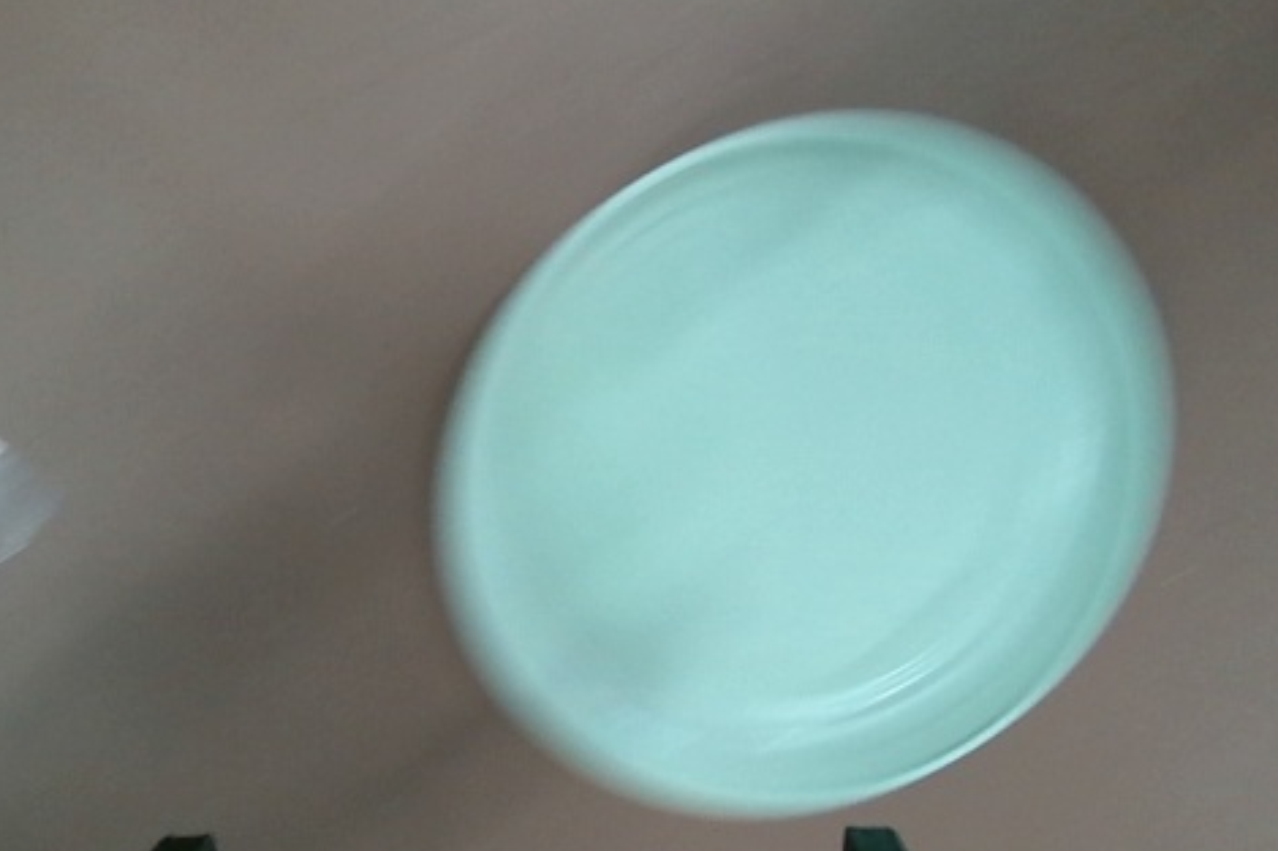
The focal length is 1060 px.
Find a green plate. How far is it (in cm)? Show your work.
Location: (803, 471)
Opposite edges: (484, 679), (1122, 253)
Apparent size = √((1122 − 484)² + (679 − 253)²) = 767 px
Real size ≈ 22.8 cm
Distance = focal length × real size / apparent size = 1060 × 22.8 / 767 = 31.5 cm
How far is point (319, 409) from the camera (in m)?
0.291
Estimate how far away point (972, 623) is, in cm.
32.6
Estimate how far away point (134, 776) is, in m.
0.317
